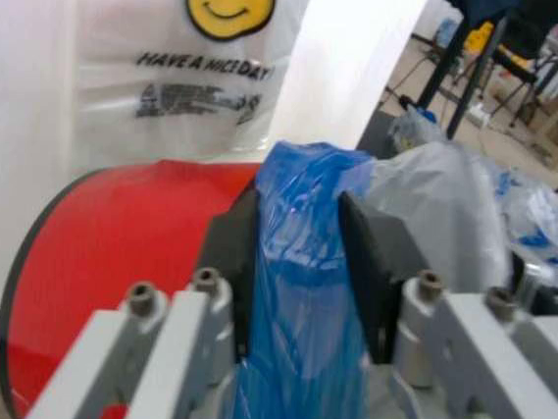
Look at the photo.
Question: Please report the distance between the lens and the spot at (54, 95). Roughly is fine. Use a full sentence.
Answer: From the lens, the spot at (54, 95) is about 0.32 m away.

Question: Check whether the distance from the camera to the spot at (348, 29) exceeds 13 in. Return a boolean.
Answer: True

